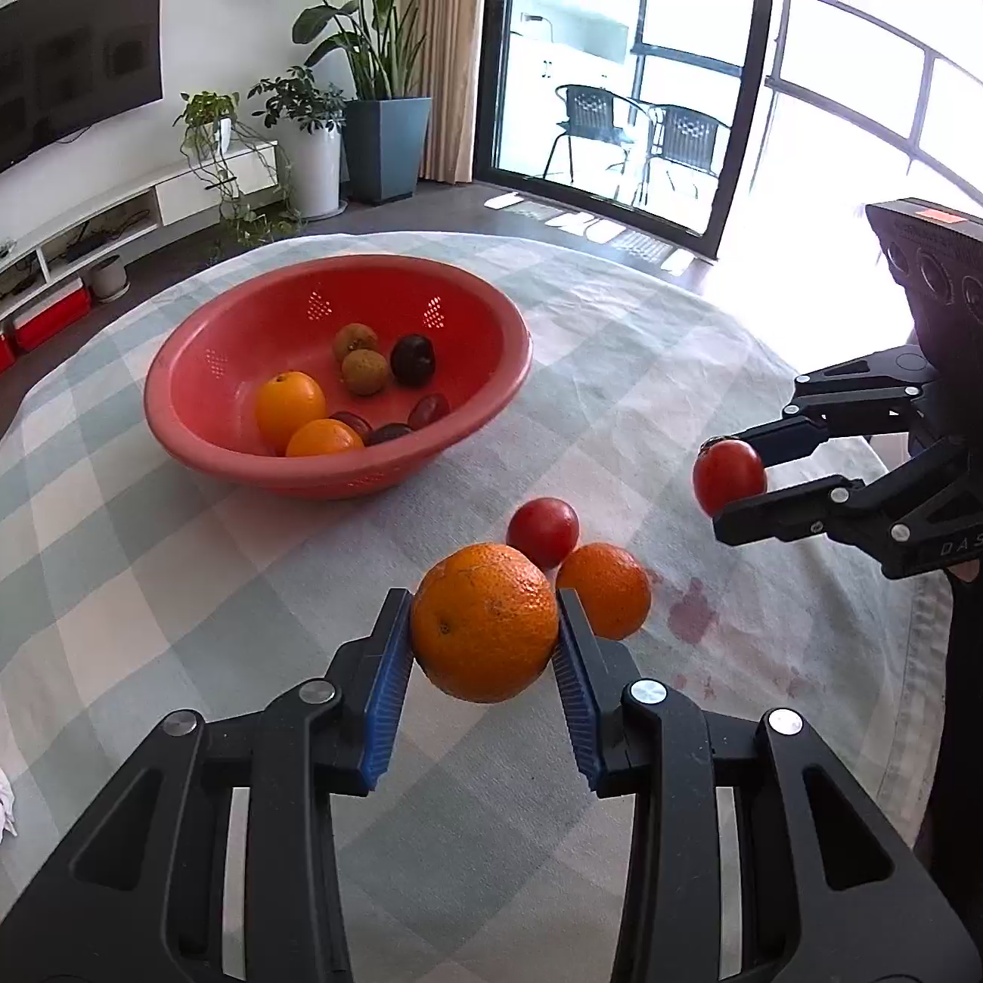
Q1. If the camera pans steadily, which direction, right or left, makes the red bowl seen at (274, 322) drop out of view soonest? Format: JSON
A1. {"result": "right"}

Q2. If someone said the orange seen at (485, 612) is farther from the camera than the red tomato-like fruit seen at (728, 472), would they be wrong or right? Format: JSON
A2. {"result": "wrong"}

Q3. An arrow drawn on the photo from the orange seen at (485, 612) to the red tomato-like fruit seen at (728, 472) points which way horizontally, right or left? Format: JSON
A3. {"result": "right"}

Q4. To push the red tomato-like fruit seen at (728, 472) off the farther of the photo's left and right edges, which side of it do I poke, right or left? Format: JSON
A4. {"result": "right"}

